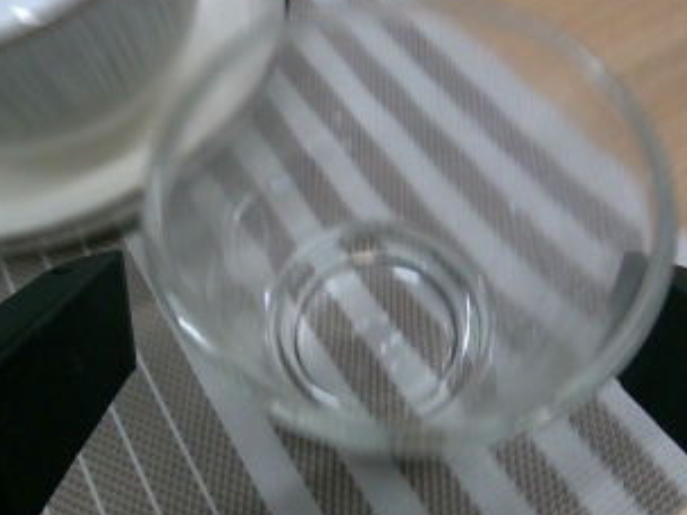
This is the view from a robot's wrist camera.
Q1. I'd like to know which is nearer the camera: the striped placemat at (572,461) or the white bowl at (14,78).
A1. The white bowl

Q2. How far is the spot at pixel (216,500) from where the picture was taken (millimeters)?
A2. 129 mm

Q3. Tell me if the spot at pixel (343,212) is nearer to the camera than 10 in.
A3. Yes

